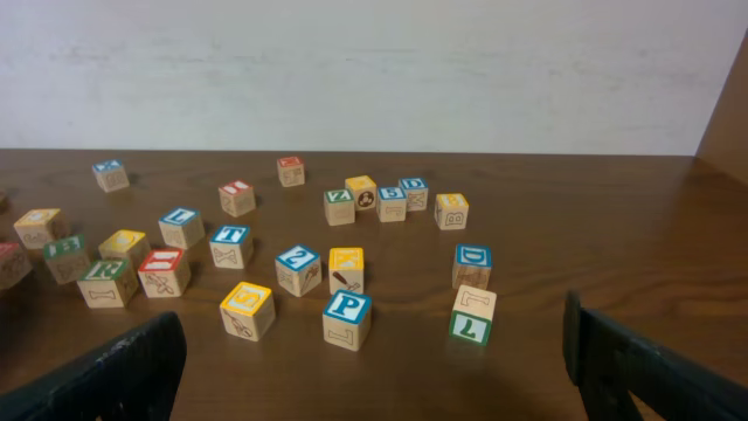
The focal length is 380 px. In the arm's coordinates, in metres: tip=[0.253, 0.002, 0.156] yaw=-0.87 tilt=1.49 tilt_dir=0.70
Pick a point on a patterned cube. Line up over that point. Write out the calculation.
Patterned cube: pixel (297, 263)
Where the gripper would land: below the picture
Offset right in the picture ≈ -0.065 m
Offset up in the picture ≈ 0.201 m
Picture right, in the arm's axes = (cos(yaw), sin(yaw)) = (cos(-0.87), sin(-0.87)) = (0.645, -0.764)
Picture up, in the arm's axes = (-sin(yaw), cos(yaw)) = (0.764, 0.645)
Move = offset right · picture right + offset up · picture up = -0.065 · (0.645, -0.764) + 0.201 · (0.764, 0.645) = (0.112, 0.179) m
New position = tip + move = (0.253, 0.002) + (0.112, 0.179) = (0.365, 0.181) m
Length of the move = √(0.112² + 0.179²) = 0.211 m
Lined up before moving (within 0.02 m)? 0.211 ≥ 0.02, so no
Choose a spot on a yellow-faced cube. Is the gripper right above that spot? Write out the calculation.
Yellow-faced cube: pixel (450, 209)
Where the gripper would land: below the picture
Offset right in the picture ≈ 0.088 m
Offset up in the picture ≈ 0.305 m
Picture right, in the arm's axes = (cos(yaw), sin(yaw)) = (cos(-0.87), sin(-0.87)) = (0.645, -0.764)
Picture up, in the arm's axes = (-sin(yaw), cos(yaw)) = (0.764, 0.645)
Move = offset right · picture right + offset up · picture up = 0.088 · (0.645, -0.764) + 0.305 · (0.764, 0.645) = (0.290, 0.129) m
New position = tip + move = (0.253, 0.002) + (0.290, 0.129) = (0.543, 0.131) m
Length of the move = √(0.290² + 0.129²) = 0.317 m
Lined up (within 0.02 m)? 0.317 ≥ 0.02, so no
